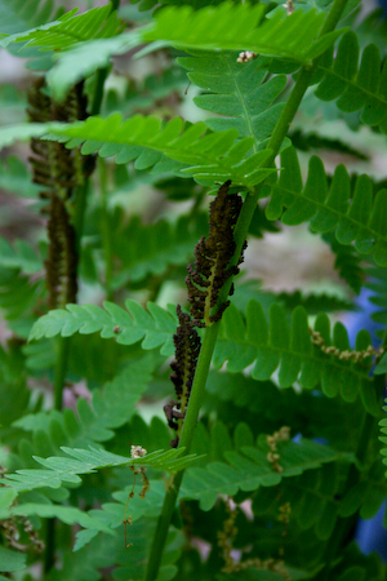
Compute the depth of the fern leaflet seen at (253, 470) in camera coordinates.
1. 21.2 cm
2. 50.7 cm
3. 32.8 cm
3
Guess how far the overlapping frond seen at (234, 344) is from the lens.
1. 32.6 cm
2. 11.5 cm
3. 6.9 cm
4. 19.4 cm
1
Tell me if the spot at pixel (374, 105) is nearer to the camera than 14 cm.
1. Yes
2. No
2
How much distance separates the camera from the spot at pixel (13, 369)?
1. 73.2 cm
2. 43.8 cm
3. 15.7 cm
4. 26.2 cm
2
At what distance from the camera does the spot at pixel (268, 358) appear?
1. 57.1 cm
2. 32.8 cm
2
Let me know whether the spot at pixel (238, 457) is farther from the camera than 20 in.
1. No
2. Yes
1
